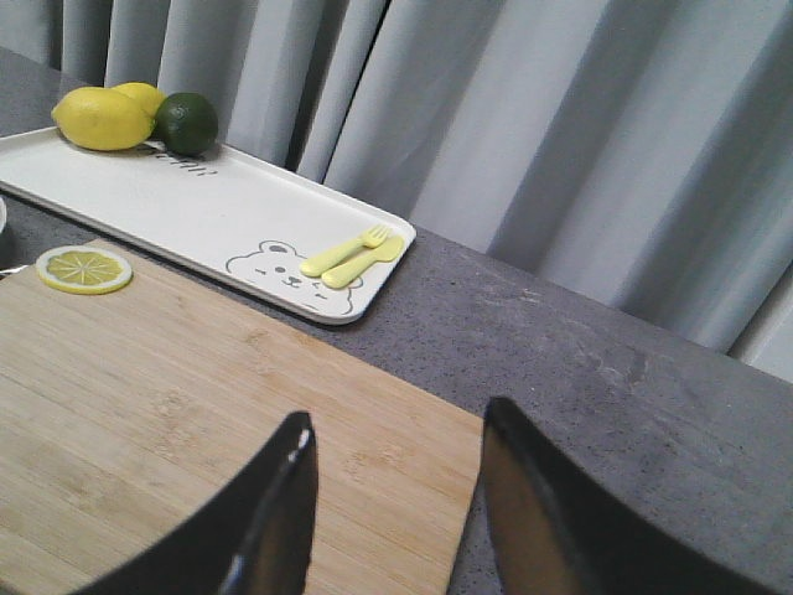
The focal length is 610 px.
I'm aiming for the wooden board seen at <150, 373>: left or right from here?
left
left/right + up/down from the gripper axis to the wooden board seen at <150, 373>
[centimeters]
left: 14.7 centimeters; down: 10.5 centimeters
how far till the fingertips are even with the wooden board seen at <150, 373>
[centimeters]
about 21.9 centimeters
